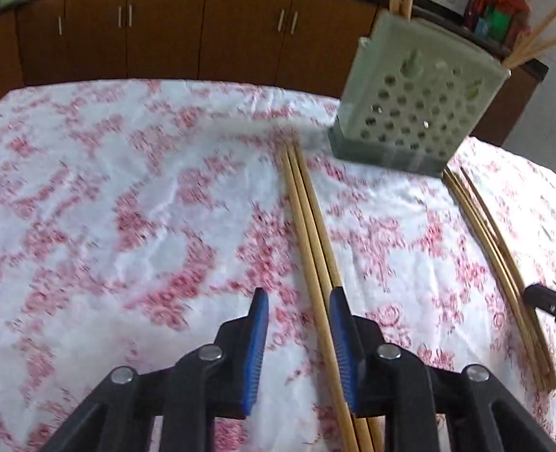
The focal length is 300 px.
Estimate how far from the lens pixel x=258, y=89 is. Measure in cm.
=> Somewhere near 33.9 cm.
For this image, determine the depth of pixel x=334, y=55. Measure in cm.
=> It's about 121.8 cm away.
Work out how far pixel x=472, y=153 is from the camera's viewpoint. Measure in cm.
=> About 35.5 cm.
Check whether the distance from the camera to pixel x=448, y=337 is below 30 cm. Reply YES or NO.
=> YES
Identify whichever of pixel x=355, y=365 and pixel x=484, y=40 lies farther from the camera.
=> Pixel x=484, y=40 is deeper.
Distance from pixel x=448, y=337 to pixel x=355, y=365? Measure in cm.
=> ~13.3 cm
